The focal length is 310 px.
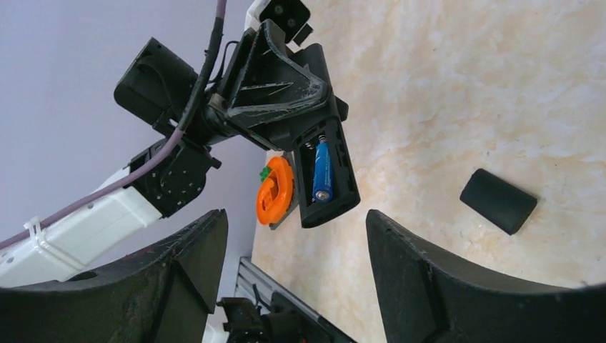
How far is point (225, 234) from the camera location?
14.3cm

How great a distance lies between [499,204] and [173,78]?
1.070ft

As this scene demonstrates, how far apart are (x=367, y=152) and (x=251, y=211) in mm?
443

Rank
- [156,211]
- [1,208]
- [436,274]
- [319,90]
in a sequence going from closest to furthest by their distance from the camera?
[436,274] → [319,90] → [156,211] → [1,208]

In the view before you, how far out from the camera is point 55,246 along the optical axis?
0.983 ft

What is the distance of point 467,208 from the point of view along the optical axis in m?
0.32

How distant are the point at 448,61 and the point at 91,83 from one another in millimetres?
656

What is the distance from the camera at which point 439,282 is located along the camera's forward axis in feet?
0.23

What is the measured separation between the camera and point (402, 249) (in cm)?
9.6

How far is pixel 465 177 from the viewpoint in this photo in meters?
0.33

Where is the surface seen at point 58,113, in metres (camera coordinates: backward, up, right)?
(-0.595, 0.117, -0.476)

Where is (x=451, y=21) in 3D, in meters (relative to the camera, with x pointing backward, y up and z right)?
(-0.371, 0.185, 0.179)

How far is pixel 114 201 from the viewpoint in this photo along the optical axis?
1.000ft

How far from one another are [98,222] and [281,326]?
0.33 meters

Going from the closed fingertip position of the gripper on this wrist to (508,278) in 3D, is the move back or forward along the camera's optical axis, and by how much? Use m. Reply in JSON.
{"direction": "back", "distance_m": 0.076}

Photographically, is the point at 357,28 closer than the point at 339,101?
No

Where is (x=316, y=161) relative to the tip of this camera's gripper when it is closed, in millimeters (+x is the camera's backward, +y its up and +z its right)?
(-31, 28, 12)

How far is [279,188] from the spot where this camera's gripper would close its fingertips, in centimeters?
48.0

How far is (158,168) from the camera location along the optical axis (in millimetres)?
311

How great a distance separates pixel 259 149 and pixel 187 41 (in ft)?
1.00

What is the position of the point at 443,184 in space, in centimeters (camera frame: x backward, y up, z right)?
(-34.9, -1.3, 15.9)

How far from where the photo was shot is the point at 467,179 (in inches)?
12.82

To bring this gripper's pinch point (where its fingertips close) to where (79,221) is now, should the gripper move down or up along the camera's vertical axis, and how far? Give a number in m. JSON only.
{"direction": "down", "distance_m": 0.026}

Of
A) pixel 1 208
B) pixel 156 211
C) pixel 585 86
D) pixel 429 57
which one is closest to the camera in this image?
pixel 585 86

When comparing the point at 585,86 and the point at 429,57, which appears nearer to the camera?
the point at 585,86

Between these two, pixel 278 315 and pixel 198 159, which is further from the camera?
pixel 278 315

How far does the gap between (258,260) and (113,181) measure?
0.45 m
